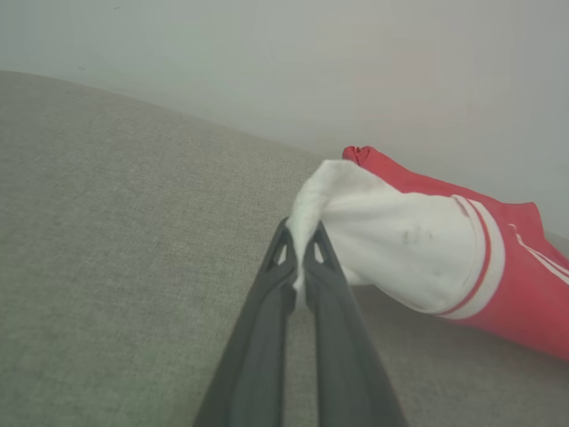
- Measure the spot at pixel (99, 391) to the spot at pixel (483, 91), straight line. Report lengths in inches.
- They're about 23.1 in apart.
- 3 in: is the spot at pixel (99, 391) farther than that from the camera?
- yes
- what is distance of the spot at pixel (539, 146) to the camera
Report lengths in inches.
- About 19.3 in from the camera.
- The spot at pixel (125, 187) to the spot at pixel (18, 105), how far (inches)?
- Roughly 6.2 in in a straight line.
